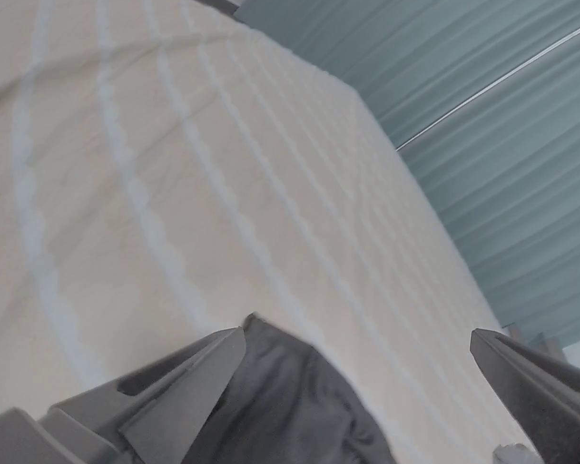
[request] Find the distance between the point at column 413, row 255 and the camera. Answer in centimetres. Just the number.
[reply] 47.8
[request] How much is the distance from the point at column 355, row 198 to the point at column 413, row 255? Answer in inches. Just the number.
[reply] 7.8
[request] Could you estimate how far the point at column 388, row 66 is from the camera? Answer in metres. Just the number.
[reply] 1.066
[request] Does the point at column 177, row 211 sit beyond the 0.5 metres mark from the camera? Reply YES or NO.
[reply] NO
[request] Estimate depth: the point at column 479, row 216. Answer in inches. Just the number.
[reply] 40.2
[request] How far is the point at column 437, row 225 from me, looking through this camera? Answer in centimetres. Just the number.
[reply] 81.8
